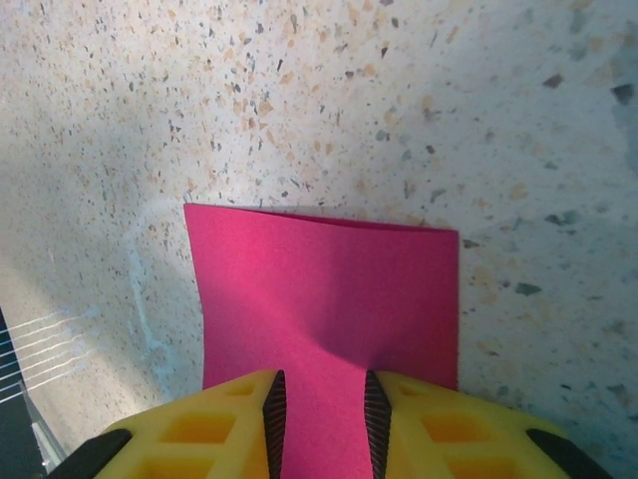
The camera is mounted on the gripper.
Depth estimate for point [47, 271], please. Report lengths in centimetres. Use a full sentence.

The camera is separated from point [47, 271] by 29.3 cm.

How much farther into the scene does point [283, 429] lie than point [557, 75], in centimetres? Use a full sentence.

The camera's distance to point [283, 429] is greater than its distance to point [557, 75] by 3.6 cm.

From the camera, how far is point [159, 17], in centimetres? Use a full sentence.

From the viewpoint of this photo, point [159, 17] is 11.4 cm away.

What is the direct line distance between point [140, 350] and point [47, 271], in centimetres? Use a full sentence.

The real-world distance between point [140, 350] and point [47, 271] is approximately 15.0 cm.

Which one is closer to the lens, point [140, 350] or point [564, 425], in this image? Use a full sentence.

Out of point [140, 350] and point [564, 425], closest to the camera is point [564, 425].

Point [159, 378] — depth, in centimetres? Use a full sentence.

The depth of point [159, 378] is 19.1 cm.

